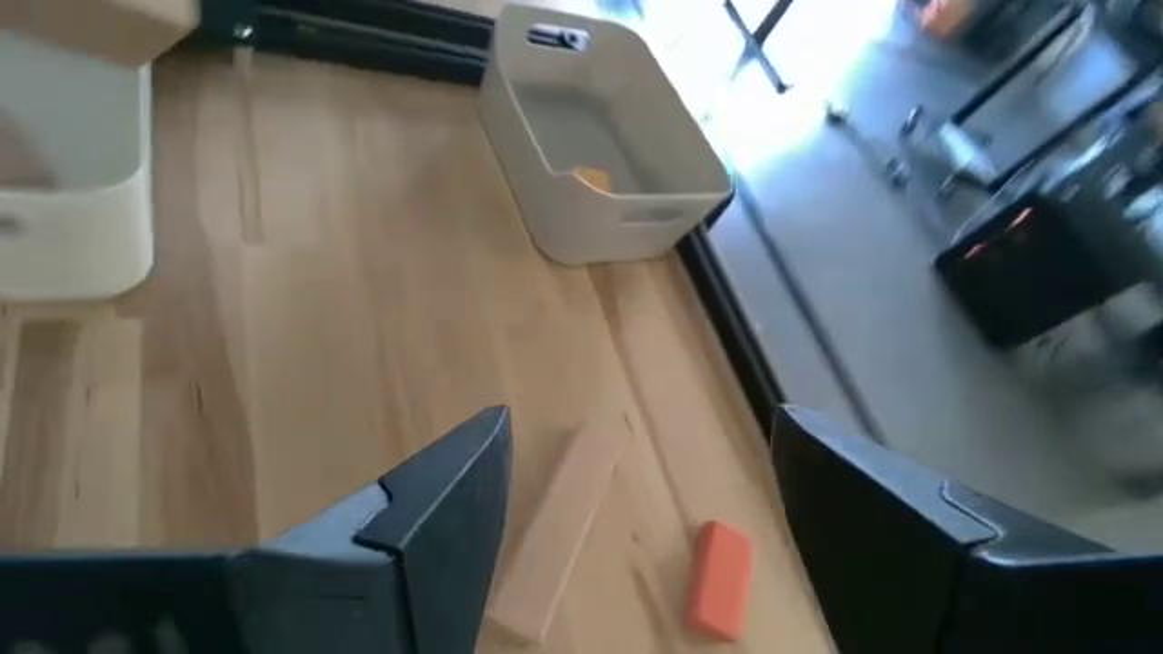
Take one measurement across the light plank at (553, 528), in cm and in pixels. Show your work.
True span ≈ 2.9 cm
Opposite edges: (533, 519), (583, 542)
Span in the image = √((583 − 533)² + (542 − 519)²) = 55 px
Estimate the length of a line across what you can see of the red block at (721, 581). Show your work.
True span ≈ 3.6 cm
Opposite edges: (690, 577), (750, 585)
Span in the image = √((750 − 690)² + (585 − 577)²) = 61 px
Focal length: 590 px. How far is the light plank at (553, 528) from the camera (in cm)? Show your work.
Distance = focal length × true span ÷ span in the image = 590 × 2.9 ÷ 55 = 31.1 cm
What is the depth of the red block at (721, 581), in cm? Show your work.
Distance = focal length × true span ÷ span in the image = 590 × 3.6 ÷ 61 = 34.8 cm
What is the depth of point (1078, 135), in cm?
289.8
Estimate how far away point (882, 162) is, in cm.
311.0
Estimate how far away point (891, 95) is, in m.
3.713
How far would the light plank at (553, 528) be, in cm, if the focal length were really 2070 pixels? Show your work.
Distance = focal length × true span ÷ span in the image = 2070 × 2.9 ÷ 55 = 109.1 cm
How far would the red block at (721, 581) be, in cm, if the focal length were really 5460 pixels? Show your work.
Distance = focal length × true span ÷ span in the image = 5460 × 3.6 ÷ 61 = 322.2 cm
